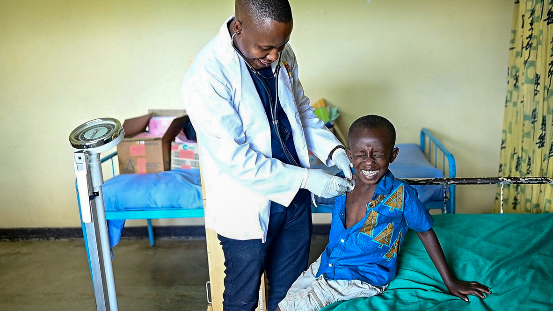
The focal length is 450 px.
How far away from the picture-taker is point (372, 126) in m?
1.82

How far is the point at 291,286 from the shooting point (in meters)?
1.94

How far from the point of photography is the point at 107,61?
4164 mm

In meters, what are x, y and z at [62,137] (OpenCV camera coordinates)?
(-2.04, -0.17, 4.32)

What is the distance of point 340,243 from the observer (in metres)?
1.86

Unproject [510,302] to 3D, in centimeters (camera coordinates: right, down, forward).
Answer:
(88, 56, 171)

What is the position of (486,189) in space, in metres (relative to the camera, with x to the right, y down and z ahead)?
(1.98, 0.32, 4.24)

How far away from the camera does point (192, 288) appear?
3.48 meters

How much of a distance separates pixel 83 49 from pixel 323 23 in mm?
2200

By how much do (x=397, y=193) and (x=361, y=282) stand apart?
386mm

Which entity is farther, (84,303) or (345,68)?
(345,68)

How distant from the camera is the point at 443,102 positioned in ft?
13.5

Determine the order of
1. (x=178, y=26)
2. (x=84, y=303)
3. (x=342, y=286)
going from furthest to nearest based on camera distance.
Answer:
1. (x=178, y=26)
2. (x=84, y=303)
3. (x=342, y=286)

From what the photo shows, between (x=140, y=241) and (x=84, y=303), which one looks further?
(x=140, y=241)

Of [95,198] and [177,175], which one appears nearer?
[95,198]

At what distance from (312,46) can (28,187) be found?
3059mm

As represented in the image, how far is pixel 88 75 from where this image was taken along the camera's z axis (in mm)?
4191

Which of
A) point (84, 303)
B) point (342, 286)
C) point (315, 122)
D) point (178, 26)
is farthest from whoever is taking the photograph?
point (178, 26)

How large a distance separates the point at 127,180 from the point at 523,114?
300 cm

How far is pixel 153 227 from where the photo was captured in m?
4.42

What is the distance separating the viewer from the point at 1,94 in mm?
4246

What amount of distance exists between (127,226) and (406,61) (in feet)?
10.1

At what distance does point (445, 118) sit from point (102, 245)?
3204mm
